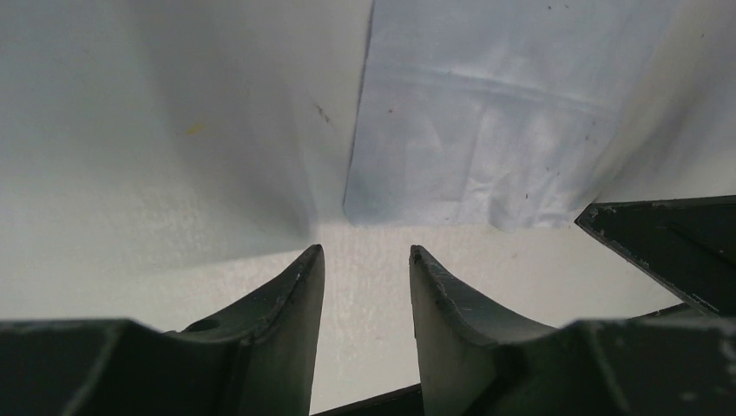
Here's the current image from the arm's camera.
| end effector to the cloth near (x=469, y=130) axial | 4.5 cm |
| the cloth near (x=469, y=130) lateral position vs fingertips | 4.4 cm to the right |
